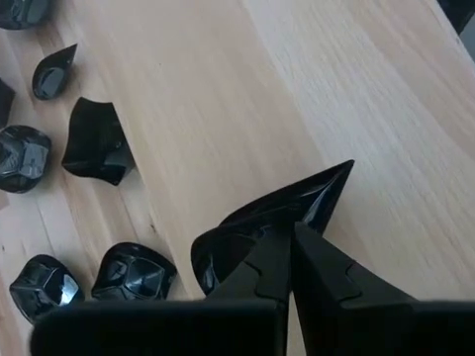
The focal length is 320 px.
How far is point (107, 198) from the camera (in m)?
0.389
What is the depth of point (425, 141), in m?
0.161
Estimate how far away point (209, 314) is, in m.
0.035
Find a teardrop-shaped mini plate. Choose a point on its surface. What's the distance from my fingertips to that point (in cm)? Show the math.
Where the fingertips would meet: at (289, 234), depth ≈ 10.9 cm
Teardrop-shaped mini plate: at (52, 72), depth ≈ 39.7 cm
Ahead = object depth - fingertip depth = 39.7 - 10.9 = 28.8 cm
Right of the fingertips ≈ -26.6 cm
Down from the fingertips ≈ -15.2 cm
Total distance = sqrt(ahead^2 + right^2 + down^2) = sqrt(28.8^2 + (-26.6)^2 + (-15.2)^2) = 42.0 cm
